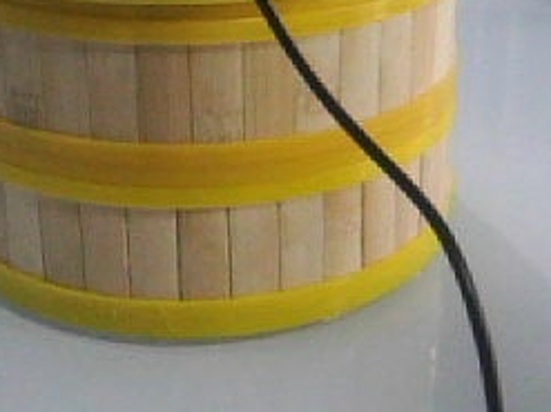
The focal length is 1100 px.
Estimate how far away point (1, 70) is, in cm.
38.4
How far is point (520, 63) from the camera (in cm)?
67.2
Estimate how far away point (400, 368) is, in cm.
39.0
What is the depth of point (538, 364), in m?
0.39
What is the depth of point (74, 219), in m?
0.39
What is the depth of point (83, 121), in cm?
37.6
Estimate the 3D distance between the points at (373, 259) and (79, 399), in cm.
12.0
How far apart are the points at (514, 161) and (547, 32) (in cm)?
20.9
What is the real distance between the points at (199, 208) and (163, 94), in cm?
4.3
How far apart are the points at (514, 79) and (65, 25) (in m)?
0.35
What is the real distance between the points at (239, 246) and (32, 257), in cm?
7.9
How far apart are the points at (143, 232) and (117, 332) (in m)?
0.04
